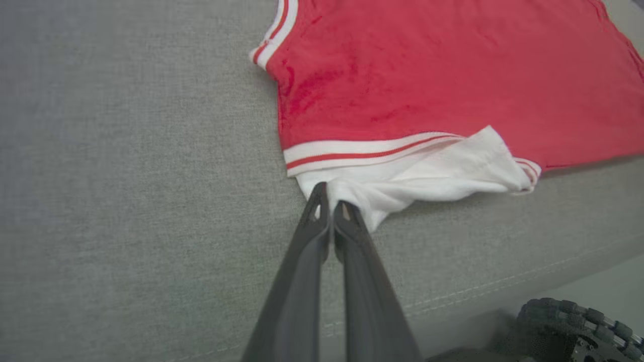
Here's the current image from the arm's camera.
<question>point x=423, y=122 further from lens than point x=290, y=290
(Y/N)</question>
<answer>Y.</answer>
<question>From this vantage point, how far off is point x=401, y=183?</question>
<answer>About 138 millimetres.</answer>
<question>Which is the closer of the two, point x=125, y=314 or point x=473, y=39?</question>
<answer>Point x=125, y=314.</answer>
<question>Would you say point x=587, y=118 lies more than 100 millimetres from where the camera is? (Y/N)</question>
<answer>Y.</answer>
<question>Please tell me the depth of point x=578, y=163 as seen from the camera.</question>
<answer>About 195 millimetres.</answer>
